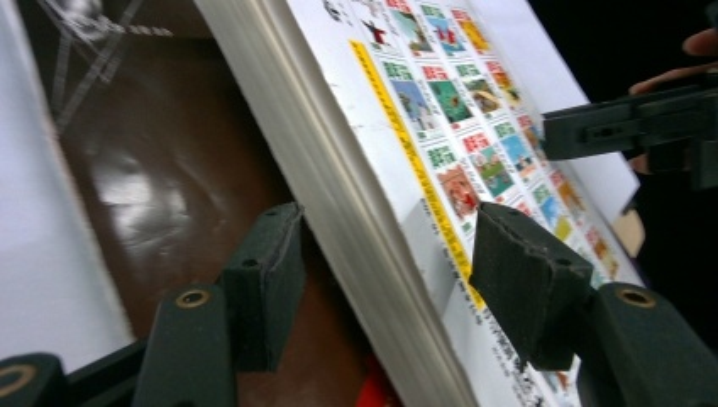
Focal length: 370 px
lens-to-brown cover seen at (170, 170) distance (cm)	12
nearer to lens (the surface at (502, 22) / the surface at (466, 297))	surface at (466, 297)
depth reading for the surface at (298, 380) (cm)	12
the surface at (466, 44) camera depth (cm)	21
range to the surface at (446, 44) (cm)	19
